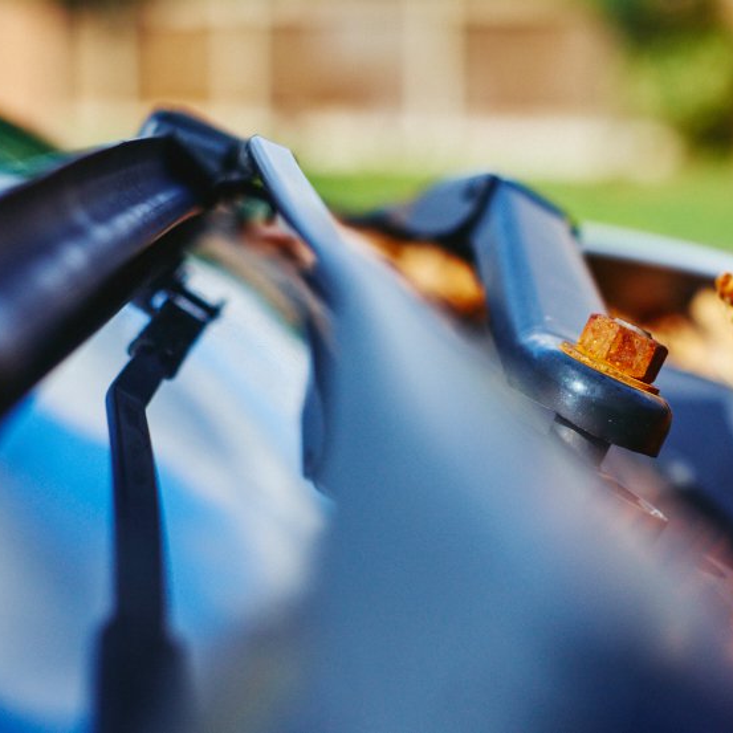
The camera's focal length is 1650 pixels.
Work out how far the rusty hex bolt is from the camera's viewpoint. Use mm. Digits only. 367
